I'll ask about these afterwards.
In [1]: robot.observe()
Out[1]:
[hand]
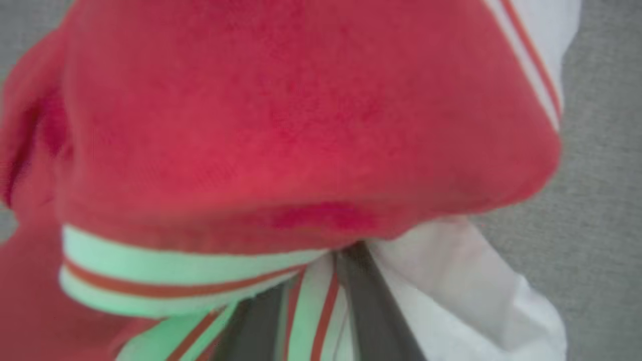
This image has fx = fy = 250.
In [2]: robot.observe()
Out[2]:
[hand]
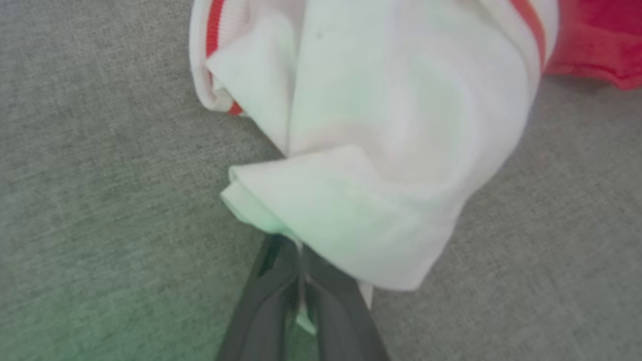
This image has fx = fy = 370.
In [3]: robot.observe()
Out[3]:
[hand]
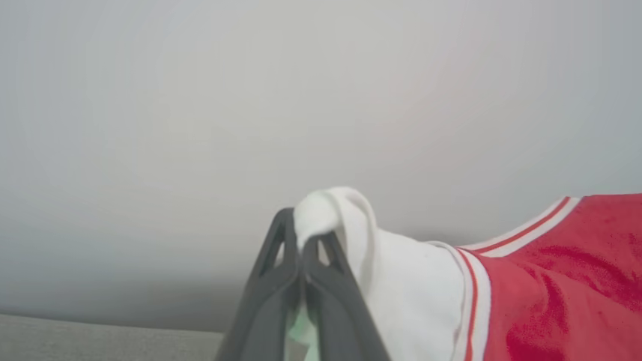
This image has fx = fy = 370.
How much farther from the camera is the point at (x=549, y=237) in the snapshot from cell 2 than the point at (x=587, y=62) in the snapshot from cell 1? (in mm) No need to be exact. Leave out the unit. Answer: 46
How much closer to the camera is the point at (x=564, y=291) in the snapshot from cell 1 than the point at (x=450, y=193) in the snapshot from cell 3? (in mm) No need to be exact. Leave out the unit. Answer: 315
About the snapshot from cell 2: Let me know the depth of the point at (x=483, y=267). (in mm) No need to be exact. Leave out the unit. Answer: 120
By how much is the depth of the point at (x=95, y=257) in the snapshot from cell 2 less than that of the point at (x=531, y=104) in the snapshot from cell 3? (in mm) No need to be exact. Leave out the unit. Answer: 254
